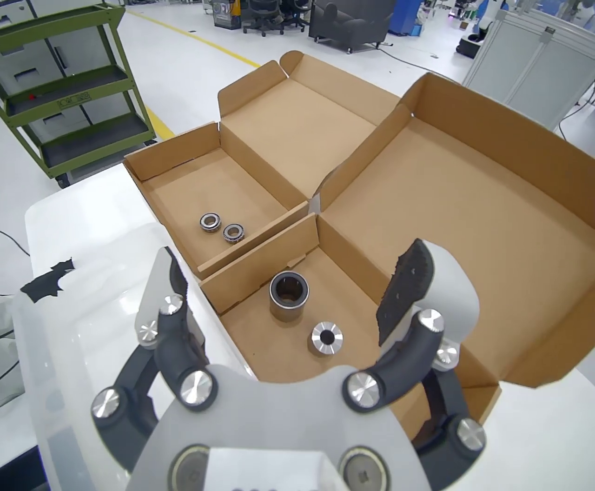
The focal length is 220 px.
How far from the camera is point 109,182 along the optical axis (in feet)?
1.548

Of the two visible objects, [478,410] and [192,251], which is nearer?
[478,410]

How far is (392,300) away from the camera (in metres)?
0.096

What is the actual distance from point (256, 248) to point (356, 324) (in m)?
0.182

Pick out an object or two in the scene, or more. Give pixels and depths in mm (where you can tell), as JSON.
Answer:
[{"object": "sleeve", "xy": [288, 295]}, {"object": "green cart", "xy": [70, 92], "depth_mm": 1026}]

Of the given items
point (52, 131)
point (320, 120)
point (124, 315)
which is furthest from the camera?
point (52, 131)

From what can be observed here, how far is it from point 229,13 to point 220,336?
426.1 cm

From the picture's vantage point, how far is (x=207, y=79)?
2077mm

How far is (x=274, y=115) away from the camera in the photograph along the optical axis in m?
0.475

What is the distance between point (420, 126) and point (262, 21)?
3.832 meters

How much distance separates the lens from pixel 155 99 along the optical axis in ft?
5.974

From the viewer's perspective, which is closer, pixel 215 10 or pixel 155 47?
pixel 155 47

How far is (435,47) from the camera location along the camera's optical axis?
3.165 m

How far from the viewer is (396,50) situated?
2.956 meters

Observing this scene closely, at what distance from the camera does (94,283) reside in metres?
0.299

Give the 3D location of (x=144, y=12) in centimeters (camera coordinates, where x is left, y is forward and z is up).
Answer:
(261.7, 360.4, 401.9)

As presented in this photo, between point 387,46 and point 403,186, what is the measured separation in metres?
4.036

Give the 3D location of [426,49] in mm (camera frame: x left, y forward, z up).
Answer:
(-2032, 3077, 2782)
